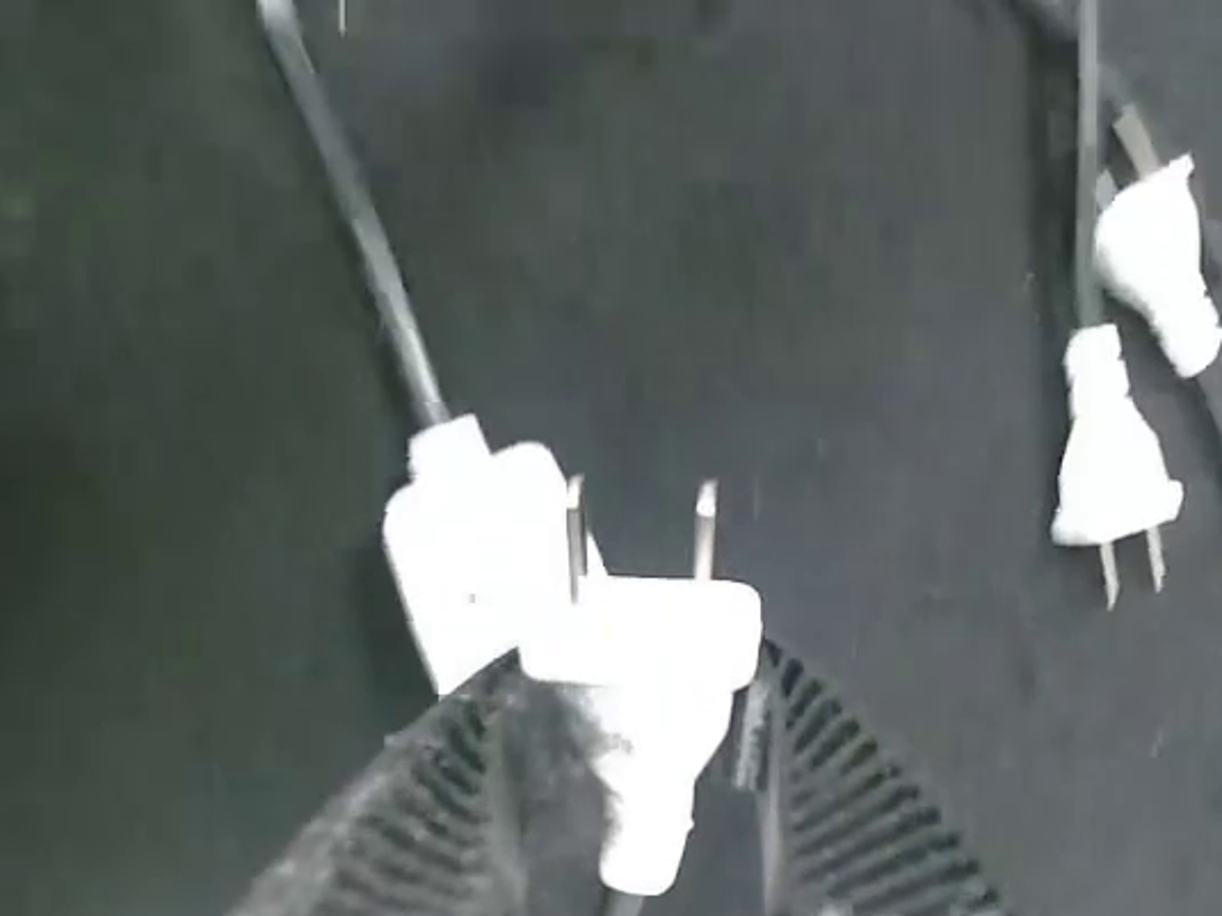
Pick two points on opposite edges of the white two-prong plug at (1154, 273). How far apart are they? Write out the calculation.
Physical size ≈ 3.8 cm
Opposite edges: (1138, 180), (1169, 360)
Size in pixels = √((1169 - 1138)² + (360 - 180)²) = 183 px
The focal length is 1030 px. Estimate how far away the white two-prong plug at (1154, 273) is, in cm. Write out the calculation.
Depth = focal length · physical size / size in pixels = 1030 · 3.8 / 183 = 21.4 cm
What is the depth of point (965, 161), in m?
0.207
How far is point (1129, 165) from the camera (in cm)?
21.7
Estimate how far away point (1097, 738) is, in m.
0.222
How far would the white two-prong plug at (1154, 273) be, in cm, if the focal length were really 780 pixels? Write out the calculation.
Depth = focal length · physical size / size in pixels = 780 · 3.8 / 183 = 16.2 cm
